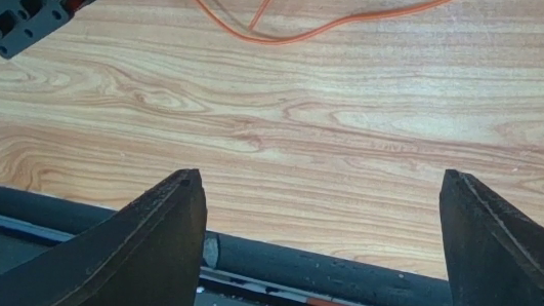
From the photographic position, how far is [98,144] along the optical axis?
0.395 m

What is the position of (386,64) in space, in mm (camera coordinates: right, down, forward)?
(49, -38, 278)

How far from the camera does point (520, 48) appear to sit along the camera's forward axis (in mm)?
244

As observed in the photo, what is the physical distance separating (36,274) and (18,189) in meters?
0.388

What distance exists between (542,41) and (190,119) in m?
0.183

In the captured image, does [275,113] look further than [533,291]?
Yes

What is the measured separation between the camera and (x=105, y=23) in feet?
1.170

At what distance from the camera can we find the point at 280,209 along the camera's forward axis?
34.0 cm

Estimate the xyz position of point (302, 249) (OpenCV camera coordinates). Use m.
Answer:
(0.016, 0.048, 0.341)

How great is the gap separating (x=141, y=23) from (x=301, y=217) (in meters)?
0.129

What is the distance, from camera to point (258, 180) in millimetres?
340

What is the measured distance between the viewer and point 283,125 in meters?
0.319

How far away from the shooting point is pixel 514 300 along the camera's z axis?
87mm

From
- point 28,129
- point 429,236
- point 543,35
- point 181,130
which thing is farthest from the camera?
point 28,129

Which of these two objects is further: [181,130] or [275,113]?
[181,130]

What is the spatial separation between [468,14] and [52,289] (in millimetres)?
208

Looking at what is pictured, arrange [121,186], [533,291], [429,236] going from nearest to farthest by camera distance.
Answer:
[533,291], [429,236], [121,186]

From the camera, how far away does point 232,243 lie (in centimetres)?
38.5

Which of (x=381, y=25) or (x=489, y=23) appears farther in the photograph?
(x=381, y=25)

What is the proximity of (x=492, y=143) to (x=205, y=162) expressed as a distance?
0.154 m

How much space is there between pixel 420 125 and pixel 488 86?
0.035m

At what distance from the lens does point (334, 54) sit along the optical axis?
28.9 cm

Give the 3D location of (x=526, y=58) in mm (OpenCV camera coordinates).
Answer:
(98, -36, 245)
